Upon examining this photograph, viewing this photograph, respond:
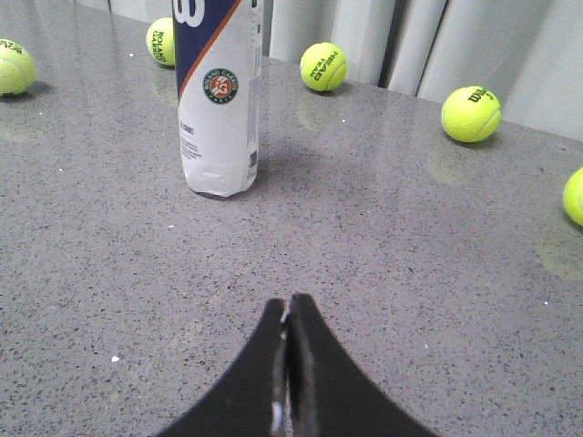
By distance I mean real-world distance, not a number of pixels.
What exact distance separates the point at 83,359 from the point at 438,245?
11.70 inches

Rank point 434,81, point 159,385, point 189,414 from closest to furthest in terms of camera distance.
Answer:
point 189,414 → point 159,385 → point 434,81

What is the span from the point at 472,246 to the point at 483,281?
0.04 metres

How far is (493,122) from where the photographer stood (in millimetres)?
533

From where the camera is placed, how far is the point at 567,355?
0.32 metres

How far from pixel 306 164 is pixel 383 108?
0.19 metres

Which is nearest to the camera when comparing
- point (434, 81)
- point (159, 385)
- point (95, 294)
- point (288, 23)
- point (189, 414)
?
point (189, 414)

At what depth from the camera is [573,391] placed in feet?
0.98

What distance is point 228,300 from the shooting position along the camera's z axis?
33.4cm

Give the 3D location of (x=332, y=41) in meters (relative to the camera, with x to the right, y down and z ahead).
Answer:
(0.069, -0.259, 0.701)

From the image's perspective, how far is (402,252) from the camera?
1.291 ft

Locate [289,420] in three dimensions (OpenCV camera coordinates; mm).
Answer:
(0, 66, 140)

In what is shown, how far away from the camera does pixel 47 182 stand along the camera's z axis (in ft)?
1.40

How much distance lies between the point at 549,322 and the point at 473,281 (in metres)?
0.06

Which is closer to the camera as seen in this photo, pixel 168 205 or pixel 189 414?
pixel 189 414

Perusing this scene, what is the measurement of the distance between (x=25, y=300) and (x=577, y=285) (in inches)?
17.06

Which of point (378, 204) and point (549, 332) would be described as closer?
point (549, 332)

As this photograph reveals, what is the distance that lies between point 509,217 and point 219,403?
1.458ft

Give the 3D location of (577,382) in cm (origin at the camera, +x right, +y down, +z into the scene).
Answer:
(19.6, 11.8, 30.5)

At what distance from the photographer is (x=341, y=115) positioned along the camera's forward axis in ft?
1.96

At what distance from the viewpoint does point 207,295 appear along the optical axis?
1.106ft

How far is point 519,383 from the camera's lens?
0.988 feet

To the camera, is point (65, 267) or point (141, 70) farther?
point (141, 70)
